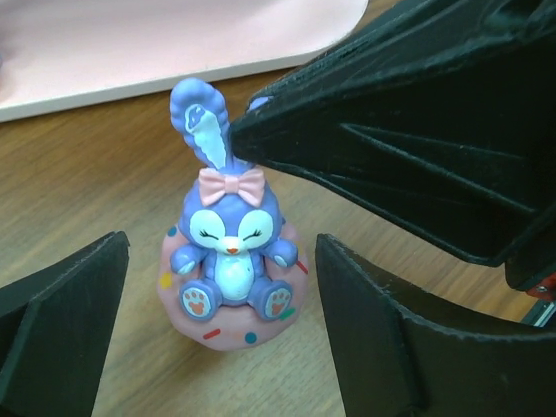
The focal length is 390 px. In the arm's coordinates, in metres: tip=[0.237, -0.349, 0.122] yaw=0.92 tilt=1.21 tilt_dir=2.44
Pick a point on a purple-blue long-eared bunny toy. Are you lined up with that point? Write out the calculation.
Purple-blue long-eared bunny toy: pixel (232, 221)
Going straight down, the gripper lands at: (220, 244)
Offset right in the image ≈ 0.002 m
Offset up in the image ≈ 0.003 m
Image right, in the arm's axes = (cos(yaw), sin(yaw)) = (cos(0.92), sin(0.92)) = (0.606, 0.796)
Image up, in the arm's axes = (-sin(yaw), cos(yaw)) = (-0.796, 0.606)
Move = offset right * image right + offset up * image up = 0.002 * (0.606, 0.796) + 0.003 * (-0.796, 0.606) = (-0.001, 0.003) m
New position = tip + move = (0.237, -0.349) + (-0.001, 0.003) = (0.236, -0.346) m
Distance to move = sqrt((-0.001)^2 + 0.003^2) = 0.003 m
Lined up (within 0.02 m)? 0.003 < 0.02, so yes
